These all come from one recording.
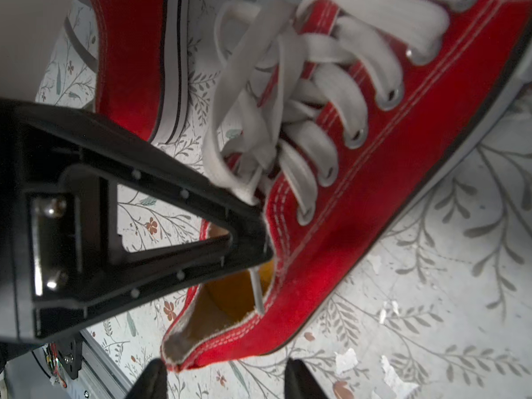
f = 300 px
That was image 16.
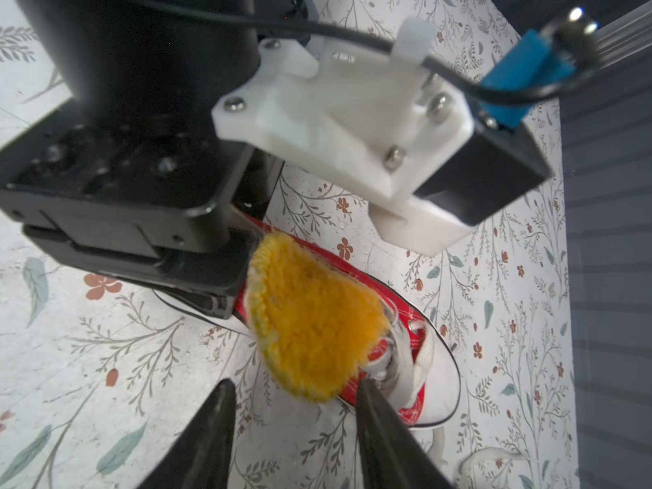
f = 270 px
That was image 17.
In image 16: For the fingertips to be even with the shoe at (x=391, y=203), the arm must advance 4.2 cm.
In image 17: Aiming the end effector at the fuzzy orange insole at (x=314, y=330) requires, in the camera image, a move up.
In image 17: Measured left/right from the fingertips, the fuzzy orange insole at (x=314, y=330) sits 0.4 cm to the right.
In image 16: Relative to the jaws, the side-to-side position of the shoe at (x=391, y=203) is 6.2 cm to the right.
